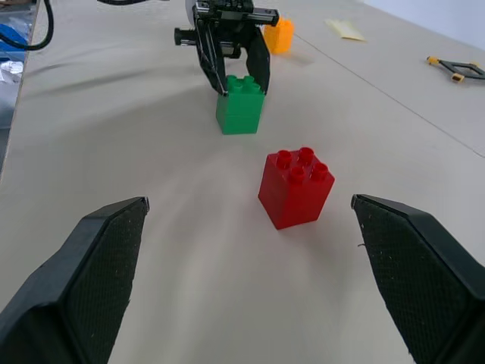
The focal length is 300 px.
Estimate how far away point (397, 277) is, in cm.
7.6
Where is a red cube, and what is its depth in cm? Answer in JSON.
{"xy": [295, 186], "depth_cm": 17.7}
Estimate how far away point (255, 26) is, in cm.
29.0
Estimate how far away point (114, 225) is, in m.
0.075
